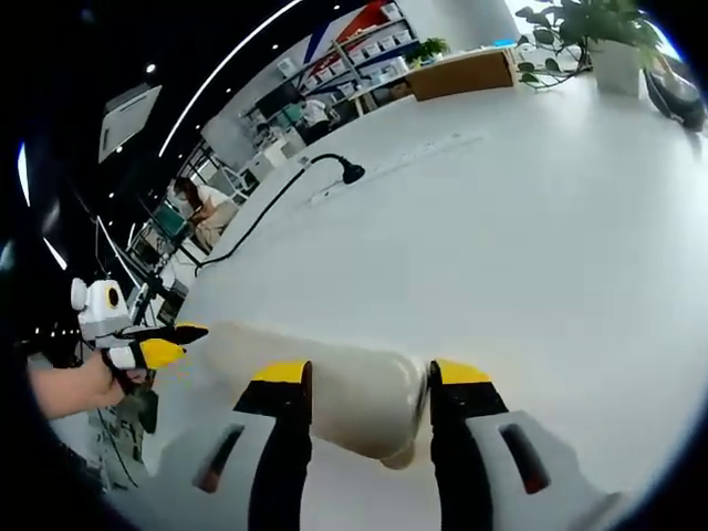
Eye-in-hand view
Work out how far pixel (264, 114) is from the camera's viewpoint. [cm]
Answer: It's 322.8cm away.
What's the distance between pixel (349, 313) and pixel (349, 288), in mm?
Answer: Around 27mm.
